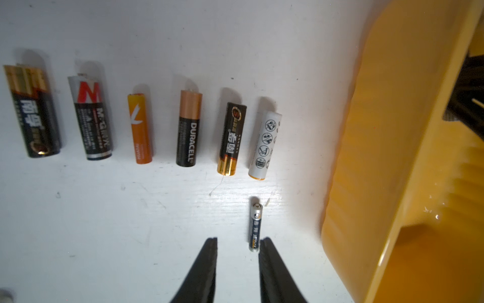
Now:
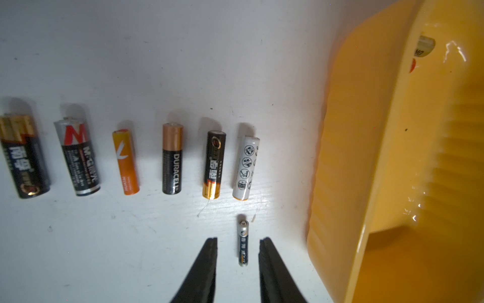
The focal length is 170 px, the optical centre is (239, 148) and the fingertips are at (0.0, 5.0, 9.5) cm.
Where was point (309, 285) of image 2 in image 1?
[319, 278]
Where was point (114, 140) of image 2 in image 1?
[129, 103]
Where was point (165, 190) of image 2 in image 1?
[179, 162]
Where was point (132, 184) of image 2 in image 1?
[145, 153]
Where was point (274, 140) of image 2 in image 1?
[295, 118]
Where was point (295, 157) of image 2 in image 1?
[316, 139]
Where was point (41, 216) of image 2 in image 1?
[50, 180]
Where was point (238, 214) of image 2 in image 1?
[252, 196]
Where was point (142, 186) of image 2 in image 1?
[155, 157]
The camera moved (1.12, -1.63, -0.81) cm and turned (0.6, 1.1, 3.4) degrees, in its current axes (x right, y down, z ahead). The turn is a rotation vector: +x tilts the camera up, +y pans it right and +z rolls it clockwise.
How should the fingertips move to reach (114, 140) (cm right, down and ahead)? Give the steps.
Match in image 1: (129, 103)
Lens distortion: small, but non-square pixels can throw off triangulation
Depth by eye ≈ 11.3 cm
Right of the camera = (x − centre x) × depth / focal length = (114 − 239) × 11.3 / 170 = -8.3 cm
Down from the camera = (y − centre y) × depth / focal length = (140 − 148) × 11.3 / 170 = -0.5 cm
Offset = (right, down, depth) − fingertips = (-8.3, -0.5, 11.3) − (0.0, 5.0, 9.5) = (-8.3, -5.5, 1.8) cm
Between the fingers? no
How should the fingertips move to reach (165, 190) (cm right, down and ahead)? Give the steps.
Match in image 1: (179, 162)
Lens distortion: small
Corrected for the turn = (179, 162) rotated by (-0.6, -1.1, -3.4) degrees = (176, 168)
Disparity in y = 168 − 190 = -22 px
Pixels from centre = 168 − 148 = 20 px
Depth = (focal length × move down − pixels from centre × move ahead) / disparity = (170 × (-1.63) − 20 × (-0.81)) / (-22) = (-277.1 − (-16.2)) / (-22) = -260.9 / (-22) = 11.9 cm
Right of the camera ≈ -5.2 cm
Down from the camera ≈ 2.7 cm
Offset = (right, down, depth) − fingertips = (-5.2, 2.7, 11.9) − (0.0, 5.0, 9.5) = (-5.2, -2.3, 2.4) cm
Between the fingers? no
